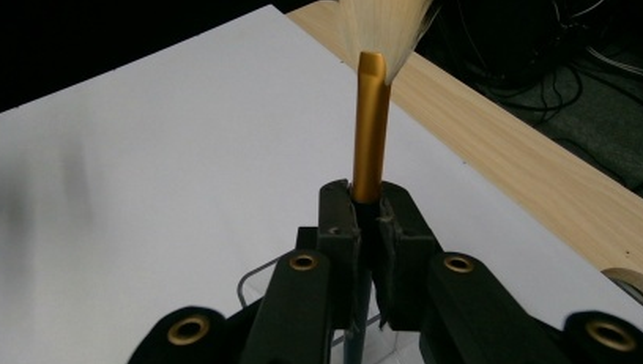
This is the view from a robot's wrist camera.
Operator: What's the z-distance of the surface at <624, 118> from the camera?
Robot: 117.5 cm.
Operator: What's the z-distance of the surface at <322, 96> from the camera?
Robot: 38.1 cm.
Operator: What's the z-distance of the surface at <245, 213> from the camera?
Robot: 30.1 cm.
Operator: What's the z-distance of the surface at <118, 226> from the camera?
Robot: 31.4 cm.
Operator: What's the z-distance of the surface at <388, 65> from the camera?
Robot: 7.9 cm.
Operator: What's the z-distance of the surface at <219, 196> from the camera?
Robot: 31.8 cm.
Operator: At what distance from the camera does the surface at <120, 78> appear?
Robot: 46.1 cm.
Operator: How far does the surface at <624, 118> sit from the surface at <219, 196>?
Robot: 145.7 cm.
